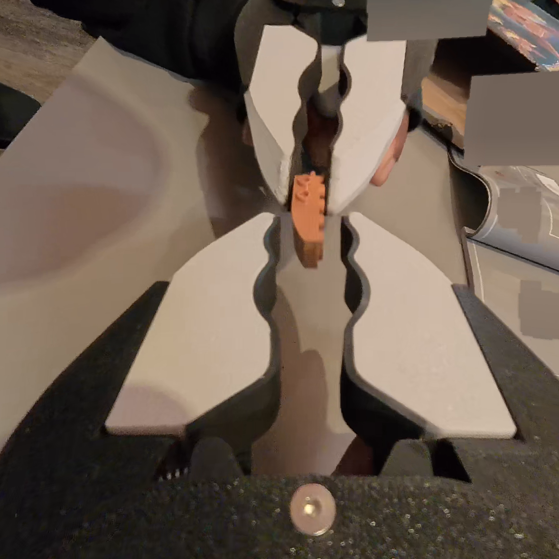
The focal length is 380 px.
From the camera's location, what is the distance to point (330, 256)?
0.763 ft

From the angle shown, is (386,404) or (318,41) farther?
(318,41)

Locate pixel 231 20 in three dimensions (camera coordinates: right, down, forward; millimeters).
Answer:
(-33, -185, 260)

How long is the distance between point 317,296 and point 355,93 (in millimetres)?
108

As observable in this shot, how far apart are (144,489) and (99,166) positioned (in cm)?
20.6

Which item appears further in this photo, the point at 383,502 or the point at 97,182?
the point at 97,182

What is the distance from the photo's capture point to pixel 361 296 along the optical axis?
0.311 ft

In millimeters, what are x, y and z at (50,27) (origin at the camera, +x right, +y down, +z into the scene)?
(-941, -1056, 1586)

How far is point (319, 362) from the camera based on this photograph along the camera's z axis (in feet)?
0.635

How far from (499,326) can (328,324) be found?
0.128 metres

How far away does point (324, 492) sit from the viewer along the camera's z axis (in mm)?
54

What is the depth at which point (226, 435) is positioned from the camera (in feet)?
0.237

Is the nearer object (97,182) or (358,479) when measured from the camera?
(358,479)

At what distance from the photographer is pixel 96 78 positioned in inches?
10.36

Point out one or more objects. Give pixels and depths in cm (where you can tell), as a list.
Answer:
- open booklet (546, 224)
- brick (307, 224): 13.1 cm

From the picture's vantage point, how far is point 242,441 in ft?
0.258

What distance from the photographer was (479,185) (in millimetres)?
325

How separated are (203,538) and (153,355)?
3.6 cm
